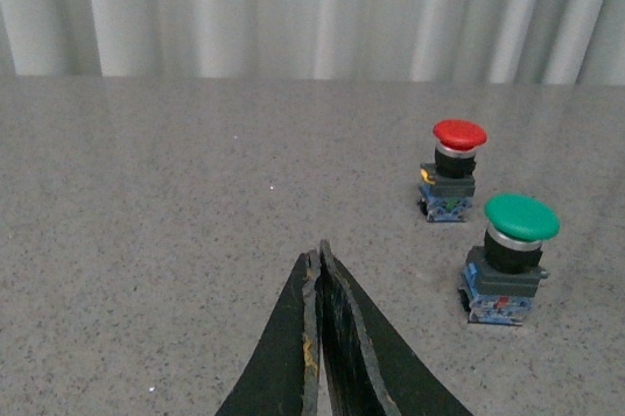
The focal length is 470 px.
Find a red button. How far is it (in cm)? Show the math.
Pixel: (460, 134)
Opposite edges: (435, 135), (485, 135)
Apparent size = 485 - 435 = 50 px
Real size: about 3.6 cm
Depth = focal length * real size / apparent size = 470 * 3.6 / 50 = 33.8 cm
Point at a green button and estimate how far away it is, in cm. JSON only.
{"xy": [519, 216], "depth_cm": 25.1}
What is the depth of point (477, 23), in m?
0.642
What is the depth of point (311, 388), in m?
0.064
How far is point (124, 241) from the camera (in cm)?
35.0
